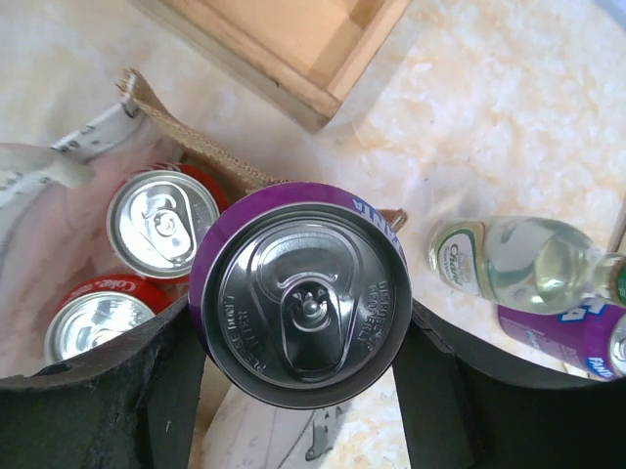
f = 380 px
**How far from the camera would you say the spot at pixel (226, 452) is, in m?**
0.240

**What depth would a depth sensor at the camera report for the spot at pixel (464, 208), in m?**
0.354

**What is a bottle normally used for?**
It is used to hold and pour liquids.

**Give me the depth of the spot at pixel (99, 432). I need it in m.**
0.062

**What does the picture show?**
A gripper holds a purple can above a light marbled surface, with red cans in a bag, a bottle, another purple can and a wooden box around it.

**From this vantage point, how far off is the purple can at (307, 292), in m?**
0.101

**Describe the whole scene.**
Two dark gripper fingers hold a purple can with a silver top, seen from above. On the left, two red cans sit in an open bag with brown edging, and part of a wooden box is at the top. On the right, a clear greenish bottle with a label lies on its side beside another purple can, all on a pale marbled surface.

